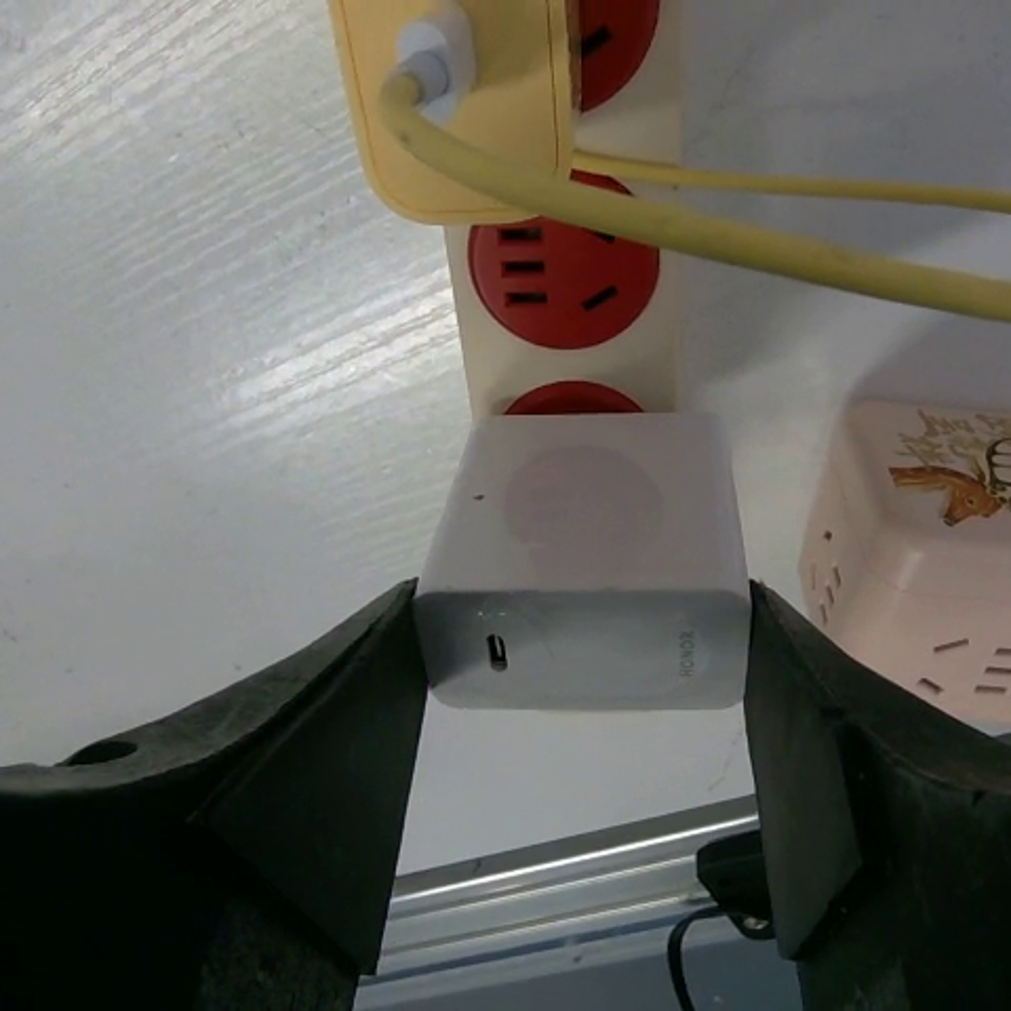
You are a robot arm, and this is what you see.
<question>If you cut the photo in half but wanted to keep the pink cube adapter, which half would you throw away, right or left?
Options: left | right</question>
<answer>left</answer>
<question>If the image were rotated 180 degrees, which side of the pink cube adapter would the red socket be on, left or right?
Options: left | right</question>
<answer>right</answer>
